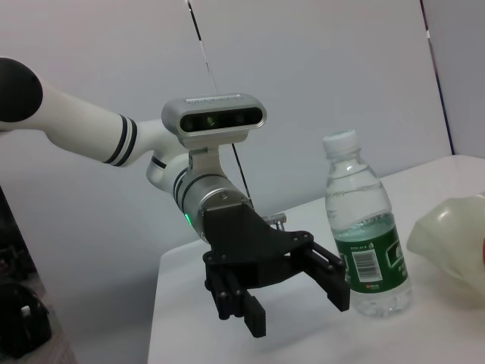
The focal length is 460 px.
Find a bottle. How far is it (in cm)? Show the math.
Position in the image: (364, 235)
Edges: (339, 132), (386, 316)
Span in pixels = sqrt((386 - 339)**2 + (316 - 132)**2) = 190 px
Real span ~ 17.9 cm
Depth = focal length * real span / span in pixels = 460 * 17.9 / 190 = 43.3 cm
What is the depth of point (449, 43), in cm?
80.6
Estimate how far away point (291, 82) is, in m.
0.850
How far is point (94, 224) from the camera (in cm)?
82.5
